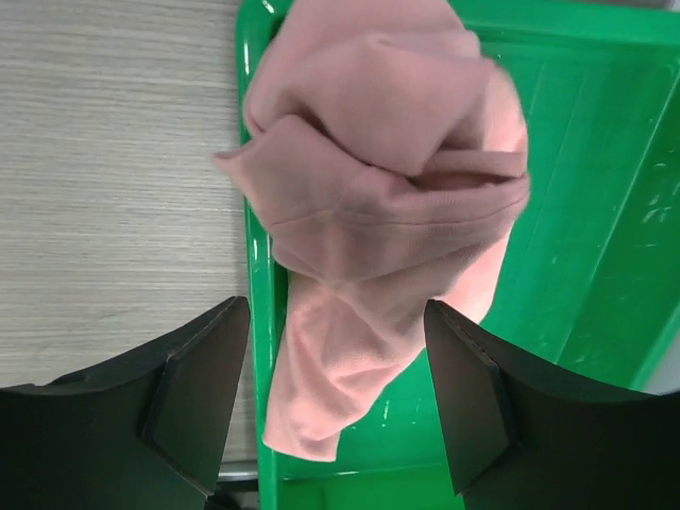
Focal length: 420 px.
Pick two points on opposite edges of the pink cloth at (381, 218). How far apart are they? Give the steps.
Physical size ≈ 7.2 cm
Endpoints: (273, 237), (527, 193)
Size in the image = √((527 - 273)² + (237 - 193)²) = 258 px
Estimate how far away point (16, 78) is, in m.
0.186
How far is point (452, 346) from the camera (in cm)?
11.2
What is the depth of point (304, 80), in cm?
10.3
